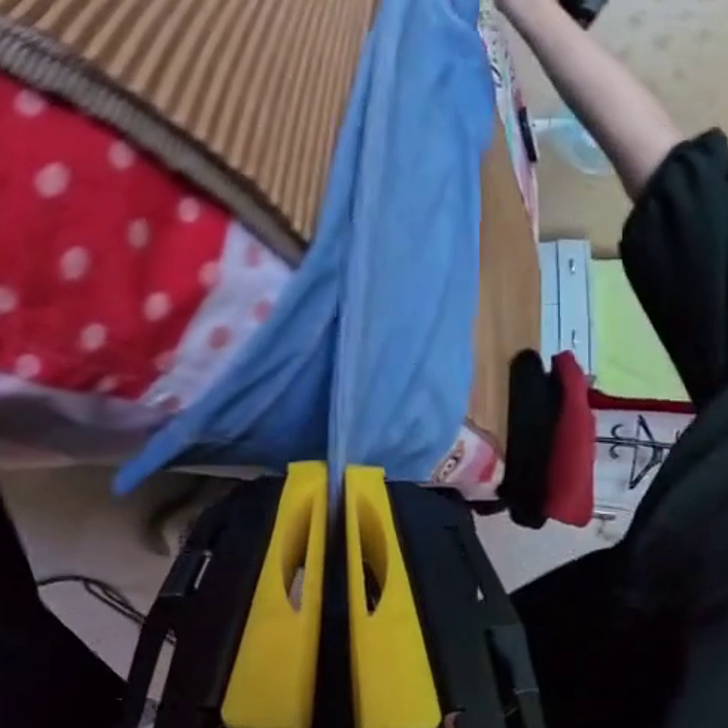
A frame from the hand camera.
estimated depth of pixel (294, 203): 16.7 centimeters
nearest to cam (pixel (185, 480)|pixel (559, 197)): Pixel (185, 480)
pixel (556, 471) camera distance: 76.3 centimeters
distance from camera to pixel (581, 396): 78.3 centimeters
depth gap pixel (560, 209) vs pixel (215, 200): 198.6 centimeters
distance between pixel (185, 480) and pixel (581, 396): 84.8 centimeters
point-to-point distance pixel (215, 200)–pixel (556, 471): 80.3 centimeters
